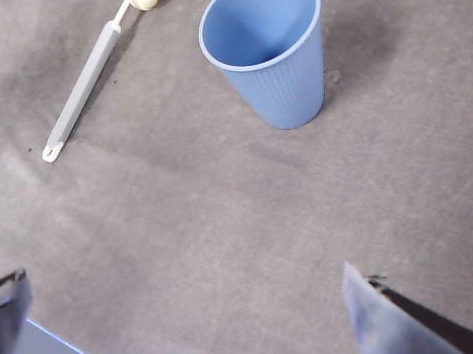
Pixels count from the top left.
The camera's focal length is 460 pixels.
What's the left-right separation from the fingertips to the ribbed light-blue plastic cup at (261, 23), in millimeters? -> I need to move sideways to line up with the ribbed light-blue plastic cup at (261, 23), and the move is 54 mm right.
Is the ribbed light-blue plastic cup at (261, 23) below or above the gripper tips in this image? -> The ribbed light-blue plastic cup at (261, 23) appears above the gripper tips in the image.
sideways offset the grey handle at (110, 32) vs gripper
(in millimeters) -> Seen from the wrist camera, the grey handle at (110, 32) is offset from the fingertips by 86 mm left.
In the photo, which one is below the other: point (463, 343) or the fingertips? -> In the photo, point (463, 343) is below the fingertips.
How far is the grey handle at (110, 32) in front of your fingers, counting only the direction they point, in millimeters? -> In the pointing direction, the distance still to close between the jaws and the grey handle at (110, 32) is 406 mm.
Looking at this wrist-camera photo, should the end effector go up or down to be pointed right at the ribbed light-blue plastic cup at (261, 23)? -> To aim directly at the ribbed light-blue plastic cup at (261, 23), the end effector must shift, in its own camera frame, up.
